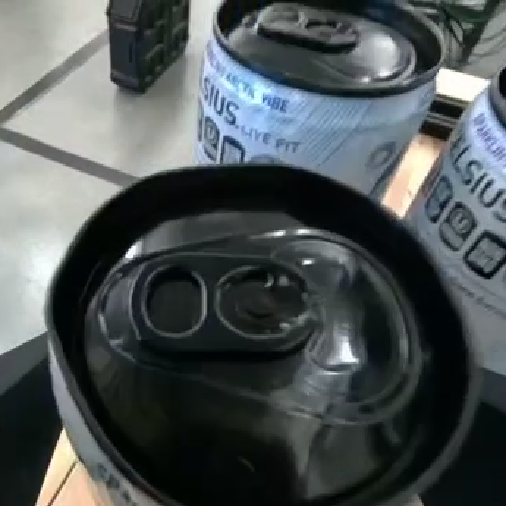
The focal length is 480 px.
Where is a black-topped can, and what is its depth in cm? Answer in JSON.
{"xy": [263, 367], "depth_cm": 6.9}
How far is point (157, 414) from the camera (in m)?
0.07
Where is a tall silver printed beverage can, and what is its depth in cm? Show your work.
Position in the image: (319, 72)
Opposite edges: (202, 64), (426, 109)
Size in the image = sqrt((426 - 202)^2 + (109 - 64)^2) = 228 px
True size: about 5.3 cm
Distance = focal length * true size / size in the image = 480 * 5.3 / 228 = 11.2 cm
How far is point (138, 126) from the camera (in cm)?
201.2
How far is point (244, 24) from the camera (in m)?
0.12
